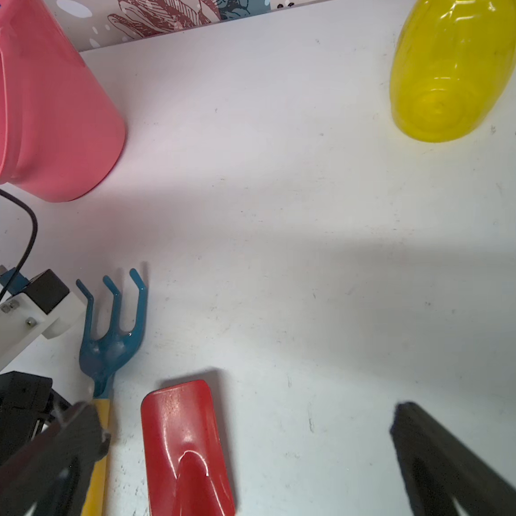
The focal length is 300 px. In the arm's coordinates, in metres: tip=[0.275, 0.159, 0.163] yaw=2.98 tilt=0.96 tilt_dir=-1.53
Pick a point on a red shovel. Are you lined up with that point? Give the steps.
Red shovel: pixel (187, 470)
Where the gripper would land if lowered straight down: (306, 413)
Offset right in the picture: about -0.095 m
Offset up in the picture: about -0.038 m
Picture right, in the arm's axes = (cos(yaw), sin(yaw)) = (cos(2.98), sin(2.98)) = (-0.987, 0.161)
Picture up, in the arm's axes = (-sin(yaw), cos(yaw)) = (-0.161, -0.987)
Move = offset right * picture right + offset up * picture up = -0.095 * (-0.987, 0.161) + (-0.038) * (-0.161, -0.987) = (0.100, 0.022) m
Goal = tip + move = (0.275, 0.159) + (0.100, 0.022) = (0.375, 0.181) m
Length of the move = sqrt(0.100^2 + 0.022^2) = 0.102 m
Lined up (within 0.02 m)? 0.102 >= 0.02, so no
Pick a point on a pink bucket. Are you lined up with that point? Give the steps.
Pink bucket: pixel (8, 100)
Where the gripper would land if lowered straight down: (306, 413)
Offset right in the picture: about -0.222 m
Offset up in the picture: about 0.225 m
Picture right, in the arm's axes = (cos(yaw), sin(yaw)) = (cos(2.98), sin(2.98)) = (-0.987, 0.161)
Picture up, in the arm's axes = (-sin(yaw), cos(yaw)) = (-0.161, -0.987)
Move = offset right * picture right + offset up * picture up = -0.222 * (-0.987, 0.161) + 0.225 * (-0.161, -0.987) = (0.183, -0.258) m
Goal = tip + move = (0.275, 0.159) + (0.183, -0.258) = (0.458, -0.099) m
Length of the move = sqrt(0.183^2 + (-0.258)^2) = 0.316 m
Lined up (within 0.02 m)? 0.316 >= 0.02, so no
